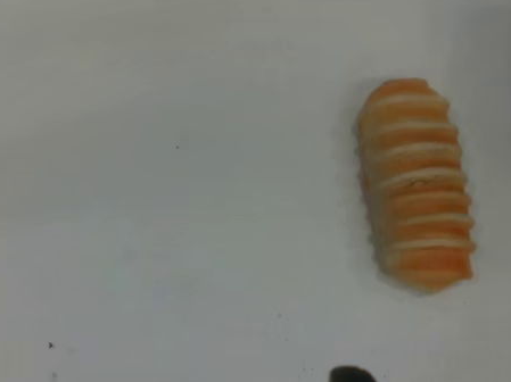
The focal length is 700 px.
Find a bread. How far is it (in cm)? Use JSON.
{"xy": [413, 179], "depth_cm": 42.8}
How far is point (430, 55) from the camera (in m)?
0.495
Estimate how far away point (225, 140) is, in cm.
47.8
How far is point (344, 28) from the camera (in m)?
0.499
